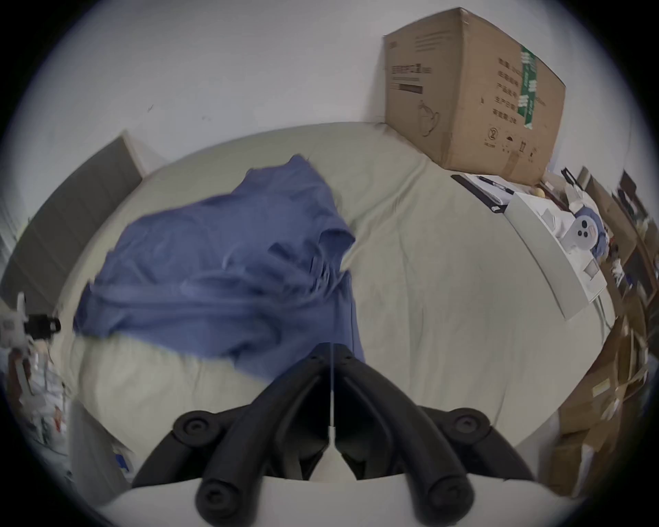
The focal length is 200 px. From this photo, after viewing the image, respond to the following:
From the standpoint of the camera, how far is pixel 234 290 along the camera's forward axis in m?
0.221

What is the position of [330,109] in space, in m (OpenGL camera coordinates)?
(0.007, 0.760, -0.770)

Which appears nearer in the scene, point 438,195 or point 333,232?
point 333,232

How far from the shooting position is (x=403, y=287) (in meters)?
0.227

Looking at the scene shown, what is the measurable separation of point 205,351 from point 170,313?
7.9 cm

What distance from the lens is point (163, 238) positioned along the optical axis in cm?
28.2

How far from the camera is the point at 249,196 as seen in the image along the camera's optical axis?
0.341m

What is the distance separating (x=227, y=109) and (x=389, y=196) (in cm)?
96.0

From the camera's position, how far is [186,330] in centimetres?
19.1

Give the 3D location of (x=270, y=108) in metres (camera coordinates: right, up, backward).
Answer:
(-0.286, 0.760, -0.730)

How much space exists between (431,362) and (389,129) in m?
0.892

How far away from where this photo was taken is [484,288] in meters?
0.216

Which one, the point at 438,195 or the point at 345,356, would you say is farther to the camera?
the point at 438,195

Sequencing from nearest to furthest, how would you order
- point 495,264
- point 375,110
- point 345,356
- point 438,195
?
point 345,356, point 495,264, point 438,195, point 375,110

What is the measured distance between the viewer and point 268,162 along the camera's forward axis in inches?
19.29

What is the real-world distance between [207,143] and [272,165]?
724 millimetres

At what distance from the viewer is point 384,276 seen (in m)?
0.238

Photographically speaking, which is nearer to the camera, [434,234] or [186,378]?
[186,378]

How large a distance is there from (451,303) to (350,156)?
445 mm

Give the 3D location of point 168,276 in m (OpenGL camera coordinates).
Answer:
(-0.250, -0.020, -0.237)

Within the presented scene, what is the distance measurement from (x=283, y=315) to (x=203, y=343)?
105 mm

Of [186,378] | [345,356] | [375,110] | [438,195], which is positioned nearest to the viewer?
[345,356]

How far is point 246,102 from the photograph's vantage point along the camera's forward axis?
68.4 centimetres
